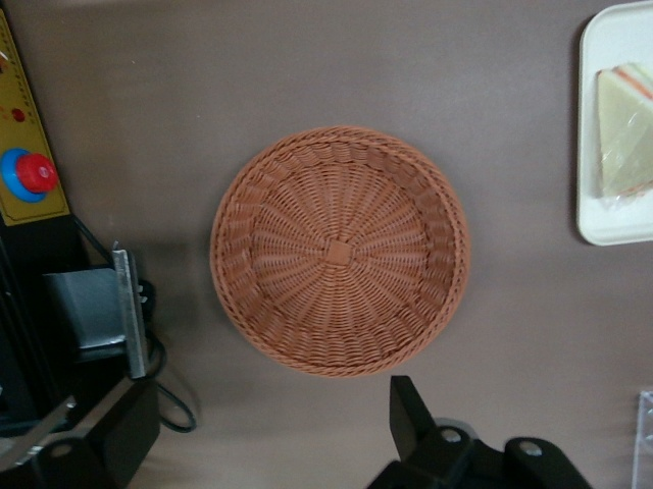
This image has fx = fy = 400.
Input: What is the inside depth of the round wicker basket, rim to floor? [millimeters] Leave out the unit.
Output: 45
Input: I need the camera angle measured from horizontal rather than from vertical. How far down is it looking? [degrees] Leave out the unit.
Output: 77
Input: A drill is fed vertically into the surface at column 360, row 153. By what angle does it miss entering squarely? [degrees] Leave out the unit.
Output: 63
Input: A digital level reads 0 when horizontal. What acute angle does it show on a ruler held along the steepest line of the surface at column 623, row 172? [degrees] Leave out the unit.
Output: 0
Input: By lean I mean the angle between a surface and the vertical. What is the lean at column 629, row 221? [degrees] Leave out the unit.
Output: 89
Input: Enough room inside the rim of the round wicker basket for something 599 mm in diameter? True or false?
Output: false
